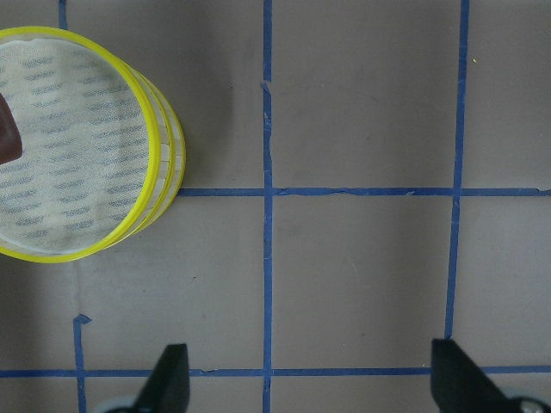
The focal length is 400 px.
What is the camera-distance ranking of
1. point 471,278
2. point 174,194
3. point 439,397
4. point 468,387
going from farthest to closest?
point 471,278, point 174,194, point 439,397, point 468,387

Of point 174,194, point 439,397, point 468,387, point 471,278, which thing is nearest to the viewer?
point 468,387

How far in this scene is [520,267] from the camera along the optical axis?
513 millimetres

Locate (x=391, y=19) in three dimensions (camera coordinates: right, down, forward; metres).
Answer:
(0.136, -0.223, 0.476)

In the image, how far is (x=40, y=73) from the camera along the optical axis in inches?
15.53

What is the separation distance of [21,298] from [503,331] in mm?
625

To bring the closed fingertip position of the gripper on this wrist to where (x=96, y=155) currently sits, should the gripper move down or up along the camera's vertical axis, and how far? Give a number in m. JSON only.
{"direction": "up", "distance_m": 0.109}

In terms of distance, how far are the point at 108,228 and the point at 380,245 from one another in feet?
1.05

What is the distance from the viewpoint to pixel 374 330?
521mm

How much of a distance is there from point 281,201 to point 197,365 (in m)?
0.24

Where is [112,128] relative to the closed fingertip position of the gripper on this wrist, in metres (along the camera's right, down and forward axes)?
(-0.177, -0.136, 0.241)

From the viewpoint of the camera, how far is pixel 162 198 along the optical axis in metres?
0.43

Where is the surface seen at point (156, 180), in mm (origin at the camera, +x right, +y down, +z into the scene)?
(-115, -25, 382)

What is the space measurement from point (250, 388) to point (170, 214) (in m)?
0.25

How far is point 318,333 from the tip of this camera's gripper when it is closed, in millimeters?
378

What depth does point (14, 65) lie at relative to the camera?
392 millimetres

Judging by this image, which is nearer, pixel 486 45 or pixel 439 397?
pixel 439 397

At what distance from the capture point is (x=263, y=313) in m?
0.52

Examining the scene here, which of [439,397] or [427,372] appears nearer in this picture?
[439,397]

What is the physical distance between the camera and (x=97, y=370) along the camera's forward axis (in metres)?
0.52

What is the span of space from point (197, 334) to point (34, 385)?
0.23 m

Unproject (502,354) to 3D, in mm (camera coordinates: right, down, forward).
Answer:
(297, 195, 526)

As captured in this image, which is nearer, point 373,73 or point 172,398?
point 172,398

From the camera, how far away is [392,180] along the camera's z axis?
1.636ft

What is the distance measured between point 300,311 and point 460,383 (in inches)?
15.91

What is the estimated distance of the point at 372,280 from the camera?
20.19 inches

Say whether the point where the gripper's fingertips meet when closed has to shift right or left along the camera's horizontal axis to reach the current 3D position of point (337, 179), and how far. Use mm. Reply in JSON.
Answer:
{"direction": "right", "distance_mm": 64}
